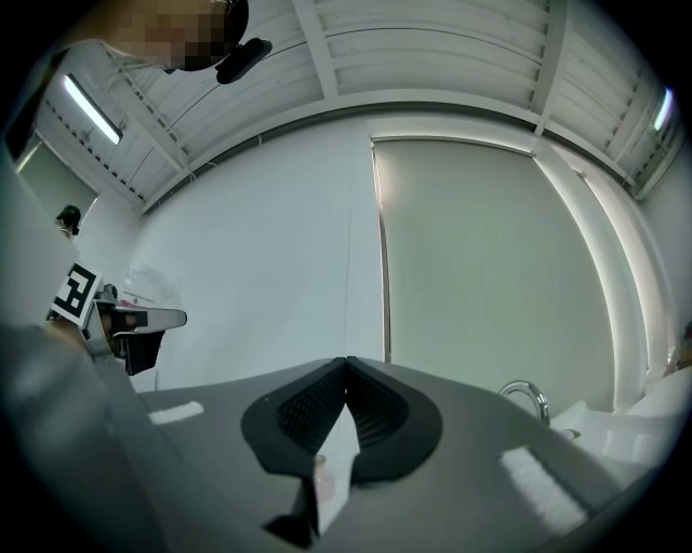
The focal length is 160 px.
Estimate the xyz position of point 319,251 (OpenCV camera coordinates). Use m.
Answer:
(-0.093, -0.084, 0.527)

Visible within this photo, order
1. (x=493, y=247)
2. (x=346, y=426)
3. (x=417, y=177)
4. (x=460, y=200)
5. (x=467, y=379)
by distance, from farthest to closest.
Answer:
(x=417, y=177)
(x=460, y=200)
(x=493, y=247)
(x=467, y=379)
(x=346, y=426)

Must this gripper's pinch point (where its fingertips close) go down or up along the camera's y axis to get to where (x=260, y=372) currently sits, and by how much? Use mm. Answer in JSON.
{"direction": "down", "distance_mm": 230}

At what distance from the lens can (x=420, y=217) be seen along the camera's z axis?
2.349 ft

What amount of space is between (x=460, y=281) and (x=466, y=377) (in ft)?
1.18

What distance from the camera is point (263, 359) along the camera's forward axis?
16.62 inches

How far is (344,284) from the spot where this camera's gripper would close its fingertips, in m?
0.36

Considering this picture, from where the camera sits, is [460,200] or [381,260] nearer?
[381,260]

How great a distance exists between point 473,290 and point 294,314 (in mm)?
654

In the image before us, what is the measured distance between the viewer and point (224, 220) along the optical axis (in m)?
0.74

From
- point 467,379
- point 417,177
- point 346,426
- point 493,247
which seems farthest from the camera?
point 417,177

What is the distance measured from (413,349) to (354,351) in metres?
0.25

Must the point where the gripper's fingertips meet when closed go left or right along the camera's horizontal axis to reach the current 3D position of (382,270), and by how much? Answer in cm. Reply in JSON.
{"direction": "right", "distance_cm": 10.6}

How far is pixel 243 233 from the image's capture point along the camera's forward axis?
25.72 inches

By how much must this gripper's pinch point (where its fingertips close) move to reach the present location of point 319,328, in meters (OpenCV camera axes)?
(-0.070, 0.090, 0.322)

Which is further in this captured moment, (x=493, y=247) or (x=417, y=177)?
(x=417, y=177)

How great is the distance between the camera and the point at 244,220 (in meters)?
0.69

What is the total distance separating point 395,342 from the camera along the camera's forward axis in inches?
20.87

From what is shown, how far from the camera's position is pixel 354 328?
1.352ft

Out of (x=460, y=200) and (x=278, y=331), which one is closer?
(x=278, y=331)

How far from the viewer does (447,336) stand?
0.51 metres

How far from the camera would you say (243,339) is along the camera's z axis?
458mm

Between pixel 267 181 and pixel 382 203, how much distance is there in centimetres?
65.7

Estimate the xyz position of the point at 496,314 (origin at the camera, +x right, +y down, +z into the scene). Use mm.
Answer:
(574, 148, 489)

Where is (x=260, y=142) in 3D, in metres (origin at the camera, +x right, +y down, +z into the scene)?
(-0.821, -1.262, 1.157)

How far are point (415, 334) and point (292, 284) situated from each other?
450 millimetres

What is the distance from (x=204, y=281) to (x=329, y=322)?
0.63m
